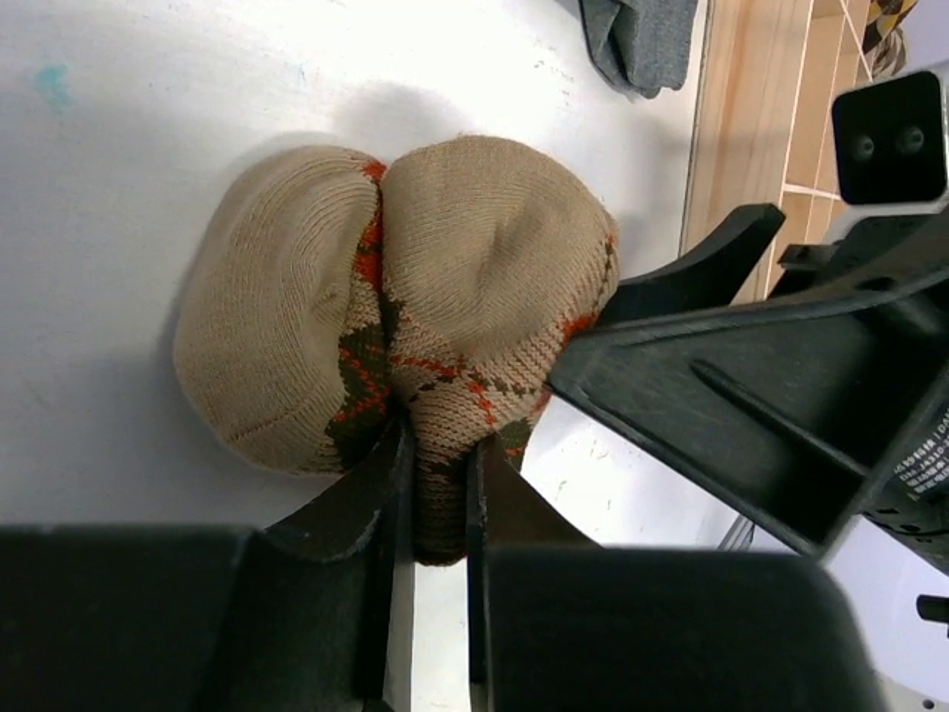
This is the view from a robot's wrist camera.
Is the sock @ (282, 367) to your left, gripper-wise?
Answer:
yes
